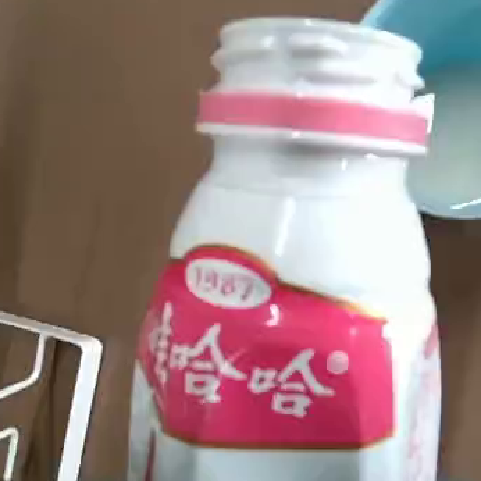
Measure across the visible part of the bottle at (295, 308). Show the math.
True span ~ 4.6 cm
Opposite edges: (151, 300), (434, 317)
Span in pixels = sqrt((434 - 151)**2 + (317 - 300)**2) = 284 px
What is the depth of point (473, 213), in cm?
15.4
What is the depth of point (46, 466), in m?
0.278
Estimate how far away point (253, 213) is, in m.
0.080
